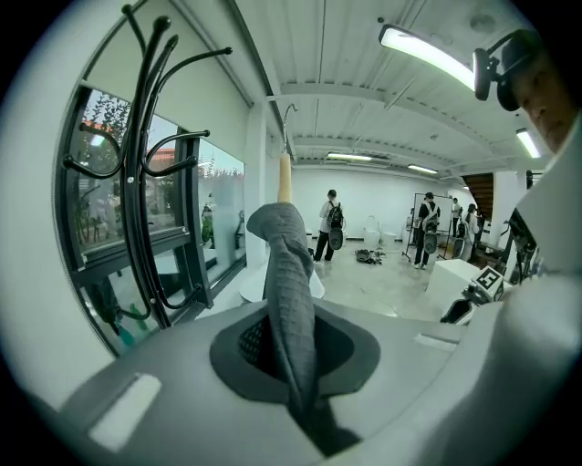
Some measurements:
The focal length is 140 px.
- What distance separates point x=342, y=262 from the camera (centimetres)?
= 291.4
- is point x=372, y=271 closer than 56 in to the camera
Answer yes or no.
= No
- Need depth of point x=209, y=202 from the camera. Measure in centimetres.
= 106.2
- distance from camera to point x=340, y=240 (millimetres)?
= 2630
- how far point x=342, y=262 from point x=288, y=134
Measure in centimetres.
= 291.7
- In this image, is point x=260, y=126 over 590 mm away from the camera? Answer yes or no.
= Yes
